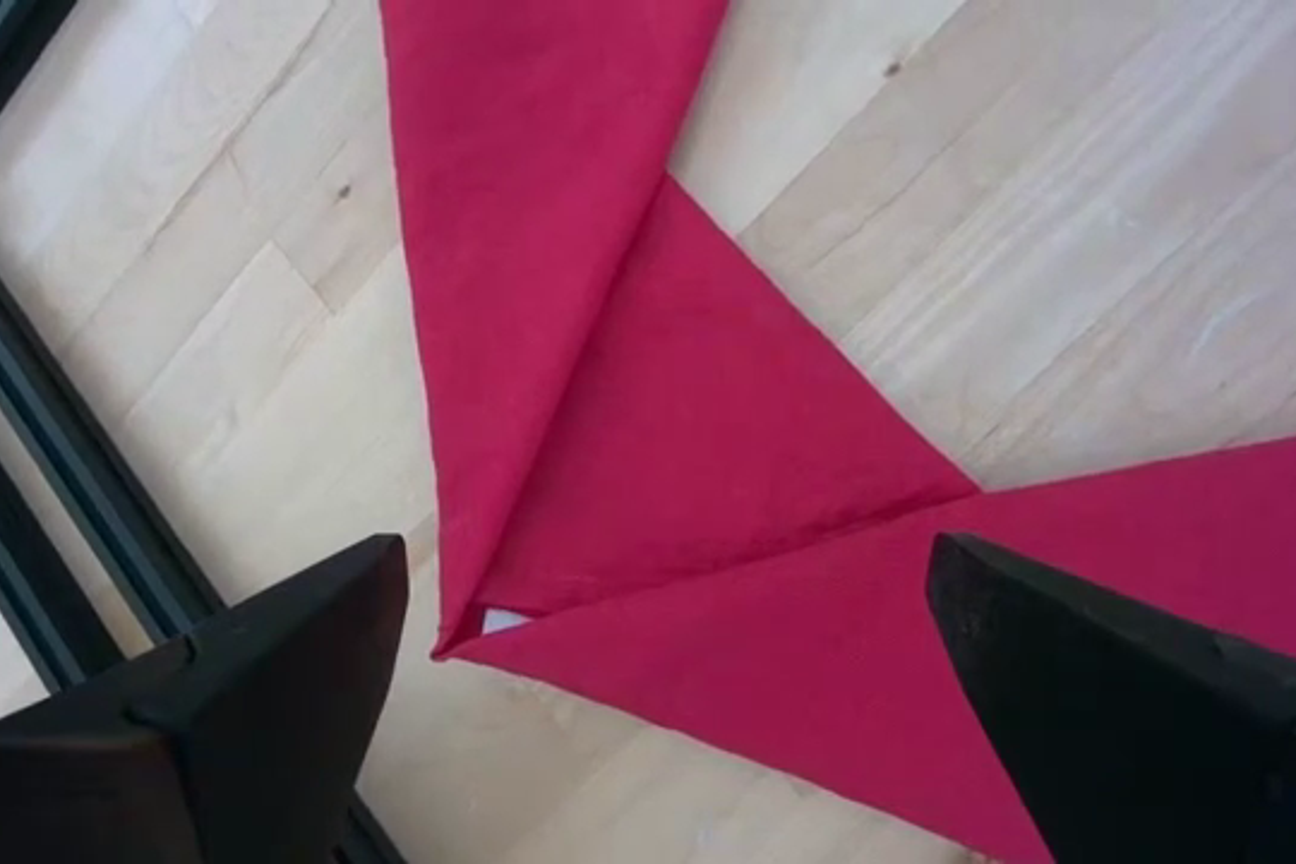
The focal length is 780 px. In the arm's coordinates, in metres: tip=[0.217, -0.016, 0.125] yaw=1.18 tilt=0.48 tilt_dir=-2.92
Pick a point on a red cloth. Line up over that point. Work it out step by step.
Red cloth: pixel (697, 495)
Spot straight below the gripper: (764, 518)
Offset right in the image ≈ -0.021 m
Offset up in the image ≈ 0.006 m
Image right, in the arm's axes = (cos(yaw), sin(yaw)) = (cos(1.18), sin(1.18)) = (0.381, 0.925)
Image up, in the arm's axes = (-sin(yaw), cos(yaw)) = (-0.925, 0.381)
Move = offset right · image right + offset up · image up = -0.021 · (0.381, 0.925) + 0.006 · (-0.925, 0.381) = (-0.014, -0.017) m
Target = tip + move = (0.217, -0.016) + (-0.014, -0.017) = (0.203, -0.033) m
Length of the move = √((-0.014)² + (-0.017)²) = 0.022 m
Lined up before moving (within 0.02 m)? 0.022 ≥ 0.02, so no
